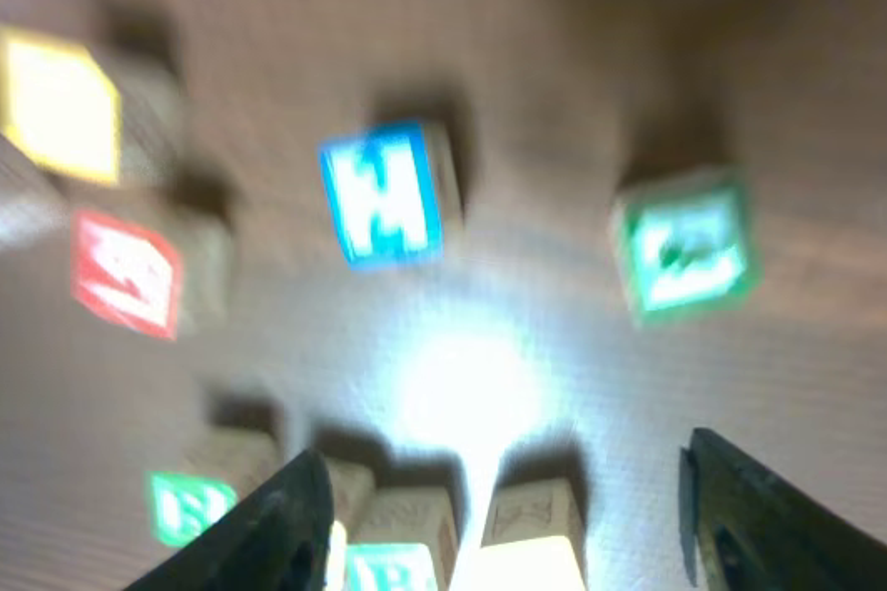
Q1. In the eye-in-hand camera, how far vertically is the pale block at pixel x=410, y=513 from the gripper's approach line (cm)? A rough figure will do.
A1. Down: 9 centimetres

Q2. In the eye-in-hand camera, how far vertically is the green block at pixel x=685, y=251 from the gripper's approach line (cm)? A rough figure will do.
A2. Up: 2 centimetres

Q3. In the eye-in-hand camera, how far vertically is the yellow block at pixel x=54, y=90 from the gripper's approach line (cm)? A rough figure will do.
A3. Up: 6 centimetres

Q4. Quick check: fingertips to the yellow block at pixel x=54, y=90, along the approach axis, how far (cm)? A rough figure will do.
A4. Approx. 9 centimetres

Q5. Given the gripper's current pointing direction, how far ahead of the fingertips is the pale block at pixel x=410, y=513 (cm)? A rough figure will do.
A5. Approx. 7 centimetres

